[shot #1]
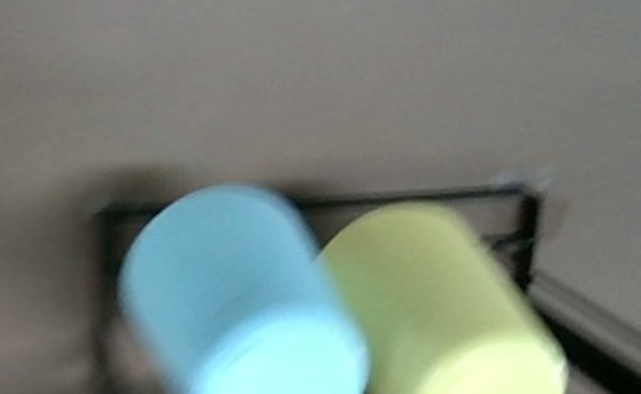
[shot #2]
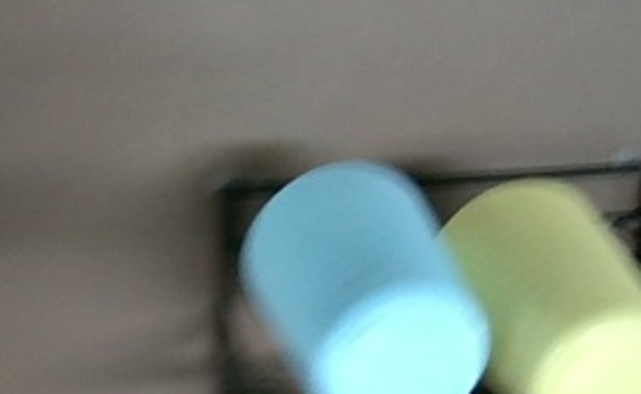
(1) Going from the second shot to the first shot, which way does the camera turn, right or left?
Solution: right
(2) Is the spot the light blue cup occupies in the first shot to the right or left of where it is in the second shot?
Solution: left
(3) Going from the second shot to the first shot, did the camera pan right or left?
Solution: right
